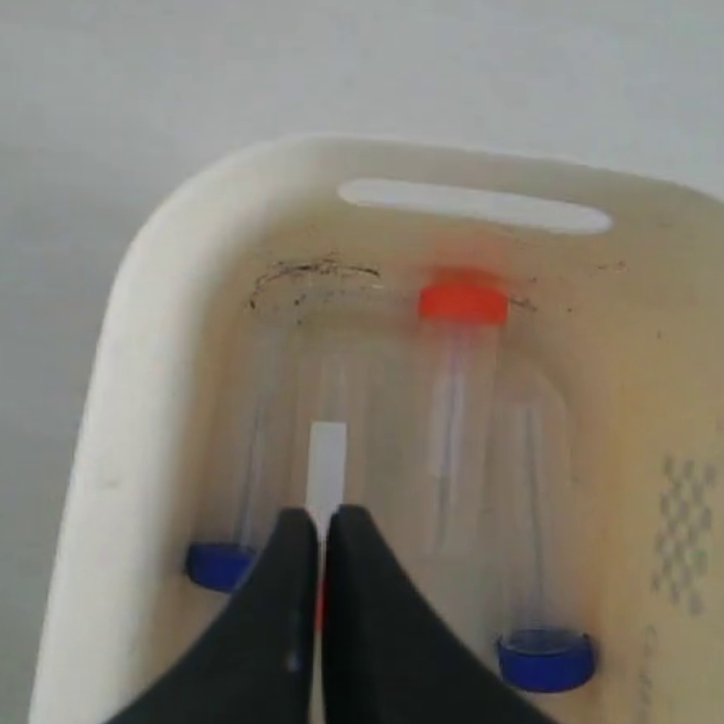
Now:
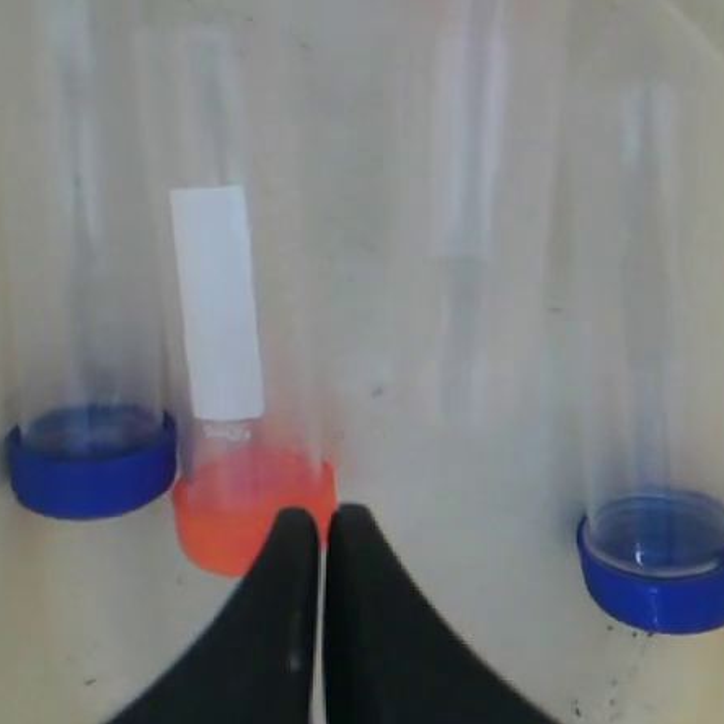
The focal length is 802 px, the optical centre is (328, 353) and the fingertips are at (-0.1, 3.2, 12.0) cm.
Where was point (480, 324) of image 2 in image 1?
[449, 512]
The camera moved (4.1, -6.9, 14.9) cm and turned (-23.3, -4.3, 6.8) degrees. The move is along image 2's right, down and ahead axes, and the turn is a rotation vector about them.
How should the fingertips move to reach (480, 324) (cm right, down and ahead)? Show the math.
Match in image 1: (449, 512)
Lens distortion: small
With the camera's turn undone = (449, 512) rotated by (23.3, 4.3, -6.8) degrees = (512, 162)
Disparity in y = 162 - 324 = -162 px
Pixels from centre = 162 - 353 = -191 px
Depth = (focal length * move down - pixels from centre * move ahead) / disparity = (802 * (-6.9) - (-191) * 14.9) / (-162) = (-5533.8 - (-2845.9)) / (-162) = -2687.9 / (-162) = 16.6 cm
Right of the camera = (x - centre x) * depth / focal length = (480 - 328) * 16.6 / 802 = 3.1 cm
Down from the camera = (y - centre y) * depth / focal length = (324 - 353) * 16.6 / 802 = -0.6 cm
Offset = (right, down, depth) - fingertips = (3.1, -0.6, 16.6) - (-0.1, 3.2, 12.0) = (3.2, -3.8, 4.6) cm
Is that point where the fingertips would close? no
